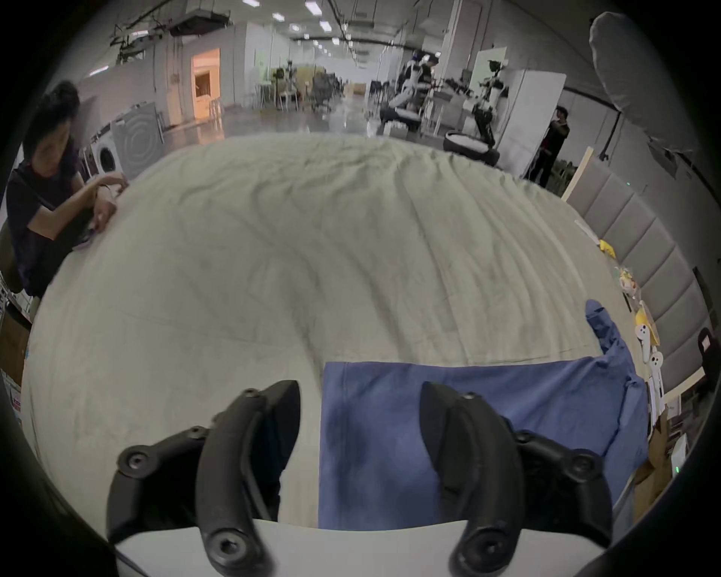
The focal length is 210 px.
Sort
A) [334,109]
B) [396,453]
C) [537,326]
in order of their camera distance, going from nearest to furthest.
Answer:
[396,453] < [537,326] < [334,109]

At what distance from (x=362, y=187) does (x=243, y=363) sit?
13.37 inches

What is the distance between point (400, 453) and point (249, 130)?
3.975 metres

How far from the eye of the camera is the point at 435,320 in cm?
20.9

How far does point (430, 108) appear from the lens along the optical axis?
2852 millimetres

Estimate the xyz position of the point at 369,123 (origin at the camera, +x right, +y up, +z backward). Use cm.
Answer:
(15.2, 292.6, -303.2)

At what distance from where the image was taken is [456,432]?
0.192 feet

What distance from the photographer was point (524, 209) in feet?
1.528

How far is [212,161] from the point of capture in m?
0.418

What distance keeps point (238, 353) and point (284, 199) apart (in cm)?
25.0

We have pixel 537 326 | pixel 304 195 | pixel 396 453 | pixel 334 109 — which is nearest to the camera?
pixel 396 453

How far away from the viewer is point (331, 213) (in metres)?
0.298

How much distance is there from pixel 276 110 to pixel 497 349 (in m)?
5.797

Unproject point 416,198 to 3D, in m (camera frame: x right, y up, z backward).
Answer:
(0.102, 0.166, -0.362)

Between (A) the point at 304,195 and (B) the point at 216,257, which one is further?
(A) the point at 304,195

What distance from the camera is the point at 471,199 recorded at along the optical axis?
0.412 metres

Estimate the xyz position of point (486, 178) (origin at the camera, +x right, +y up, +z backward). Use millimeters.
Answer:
(405, 360, -555)

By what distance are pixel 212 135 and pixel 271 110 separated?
79.36 inches

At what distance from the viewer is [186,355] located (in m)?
0.149

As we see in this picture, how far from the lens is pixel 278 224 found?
0.888 feet

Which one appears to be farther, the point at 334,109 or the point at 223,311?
the point at 334,109

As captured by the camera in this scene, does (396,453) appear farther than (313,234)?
No

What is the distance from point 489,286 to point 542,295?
12.2 cm
